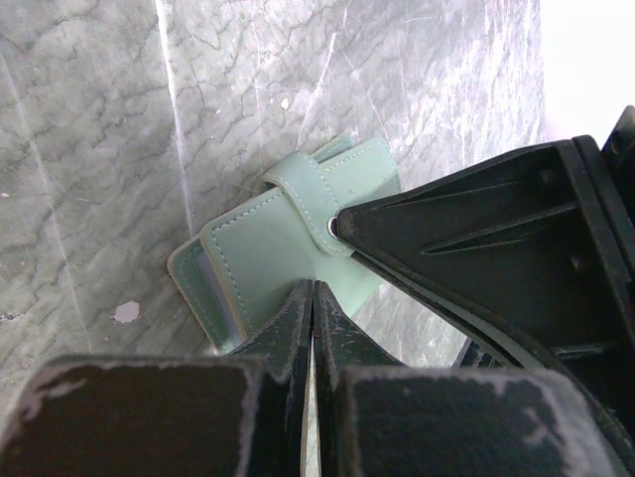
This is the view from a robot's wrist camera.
Question: Estimate the real-world distance between the point at 362,396 and the point at 359,182.
Answer: roughly 14.1 cm

Question: How much extra depth does the point at 517,259 have over the point at 362,396?
Answer: roughly 9.1 cm

Question: Looking from the camera, how much further away is the point at 359,182 than the point at 272,234?
Answer: roughly 3.0 cm

